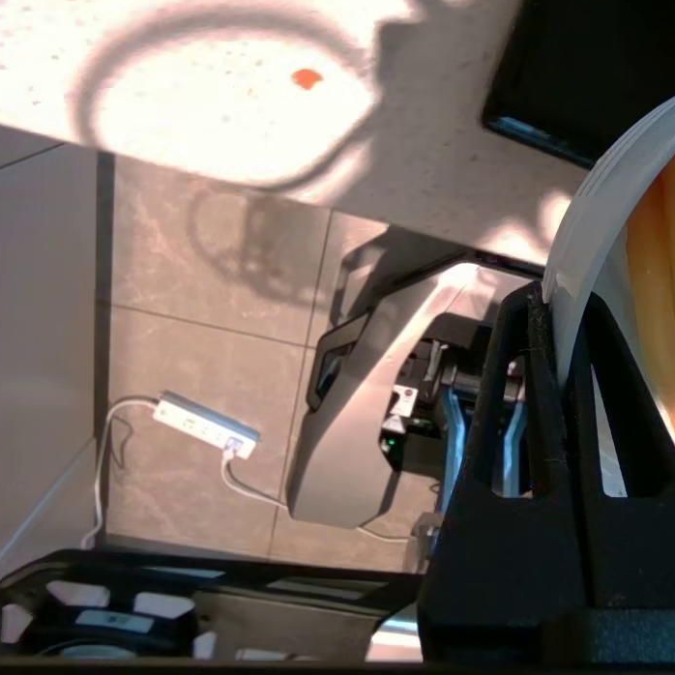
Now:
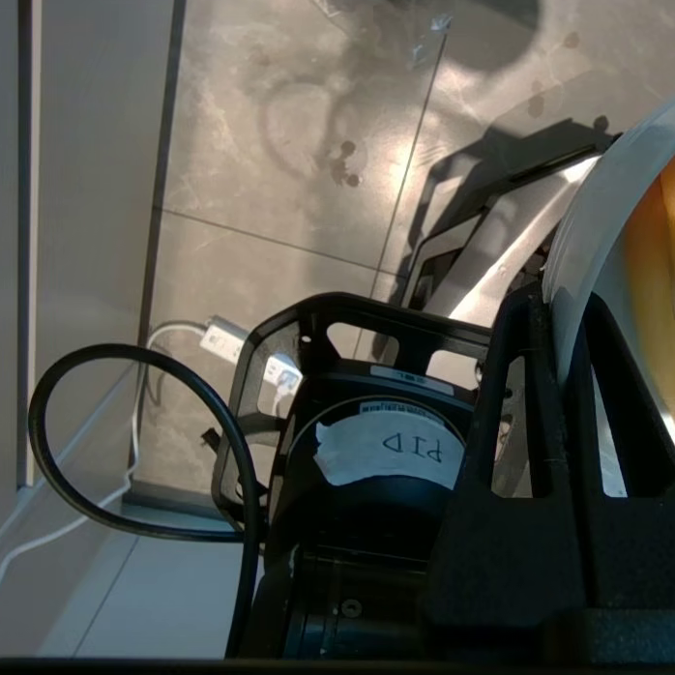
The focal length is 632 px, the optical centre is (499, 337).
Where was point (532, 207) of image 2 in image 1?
[410, 307]
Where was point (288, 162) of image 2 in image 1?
[217, 261]
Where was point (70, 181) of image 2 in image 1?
[2, 317]
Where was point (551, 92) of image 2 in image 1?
hidden
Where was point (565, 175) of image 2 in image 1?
[436, 280]
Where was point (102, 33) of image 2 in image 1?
[23, 197]
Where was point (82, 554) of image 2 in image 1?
hidden
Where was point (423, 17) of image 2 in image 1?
hidden
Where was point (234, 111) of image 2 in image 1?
[165, 220]
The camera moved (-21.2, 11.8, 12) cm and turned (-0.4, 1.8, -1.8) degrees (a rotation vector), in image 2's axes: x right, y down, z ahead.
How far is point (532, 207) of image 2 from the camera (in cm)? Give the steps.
Match in image 1: (410, 307)
Lens distortion: small
Without the rotation = (410, 307) rotated by (0.4, -1.8, 1.8) degrees = (391, 299)
Parallax in x = 391 - 532 = -141 px
Pixels from centre = 391 - 499 = -108 px
Depth = (focal length * move right - pixels from centre * move ahead) / parallax = (632 * (-21.2) - (-108) * 12) / (-141) = (-13398.4 - (-1296)) / (-141) = -12102.4 / (-141) = 85.8 cm
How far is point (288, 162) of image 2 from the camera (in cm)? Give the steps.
Match in image 1: (217, 261)
Lens distortion: small
Without the rotation = (217, 261) rotated by (0.4, -1.8, 1.8) degrees = (195, 246)
Parallax in x = 195 - 288 = -93 px
Pixels from centre = 195 - 499 = -304 px
Depth = (focal length * move right - pixels from centre * move ahead) / parallax = (632 * (-21.2) - (-304) * 12) / (-93) = (-13398.4 - (-3648)) / (-93) = -9750.4 / (-93) = 104.8 cm
